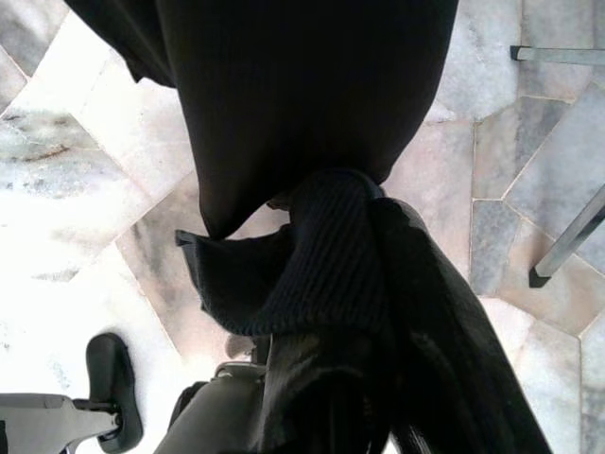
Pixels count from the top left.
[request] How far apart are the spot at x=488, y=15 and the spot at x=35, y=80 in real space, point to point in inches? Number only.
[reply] 33
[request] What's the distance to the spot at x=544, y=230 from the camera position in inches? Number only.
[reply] 26
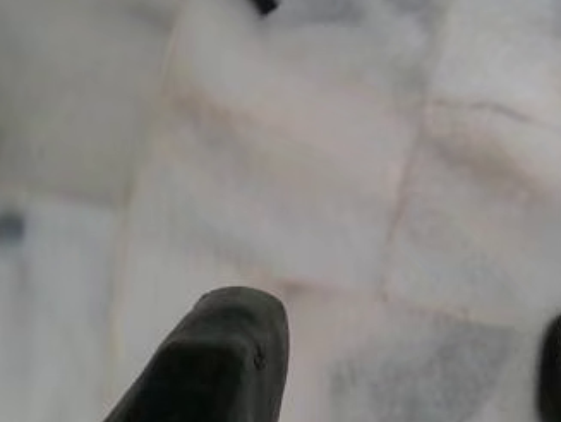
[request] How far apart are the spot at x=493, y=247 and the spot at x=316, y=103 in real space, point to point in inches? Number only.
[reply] 9
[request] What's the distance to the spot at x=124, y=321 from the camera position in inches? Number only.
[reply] 29
